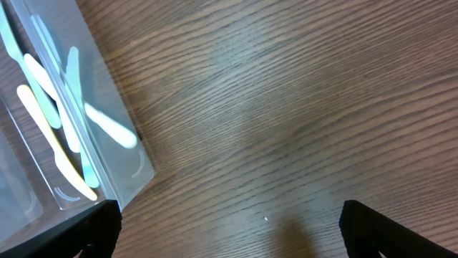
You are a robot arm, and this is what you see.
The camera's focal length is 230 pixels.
Operator: Should the hand be moved left or right to match up with the white plastic utensil at (27, 99)?
a: right
b: left
Robot: b
Operator: Looking down the gripper's axis, how far ahead of the tips is the white plastic utensil at (27, 99)?
a: 21 cm
b: 45 cm
Robot: a
